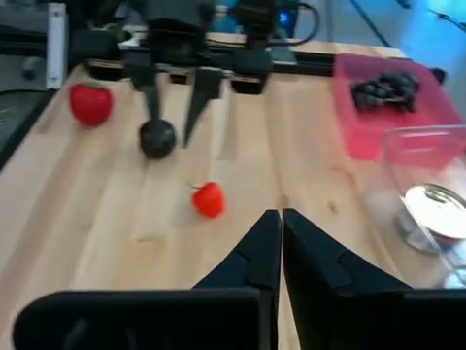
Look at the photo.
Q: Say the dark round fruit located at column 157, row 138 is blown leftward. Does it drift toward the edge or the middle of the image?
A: the edge
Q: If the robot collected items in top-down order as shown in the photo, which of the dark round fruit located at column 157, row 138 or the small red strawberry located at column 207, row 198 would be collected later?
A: the small red strawberry
